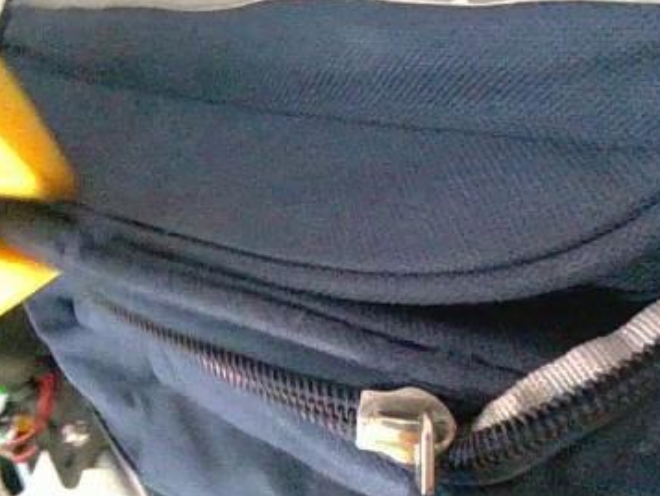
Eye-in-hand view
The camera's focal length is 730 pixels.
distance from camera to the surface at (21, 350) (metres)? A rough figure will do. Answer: 0.44 metres or so.
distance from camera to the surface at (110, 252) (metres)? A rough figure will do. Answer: 0.14 metres or so.
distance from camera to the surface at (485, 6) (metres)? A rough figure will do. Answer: 0.12 metres or so.
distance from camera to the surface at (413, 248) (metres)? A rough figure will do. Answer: 0.11 metres or so.
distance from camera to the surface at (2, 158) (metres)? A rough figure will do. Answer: 0.15 metres or so.
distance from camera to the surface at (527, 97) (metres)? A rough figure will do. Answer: 0.11 metres or so.
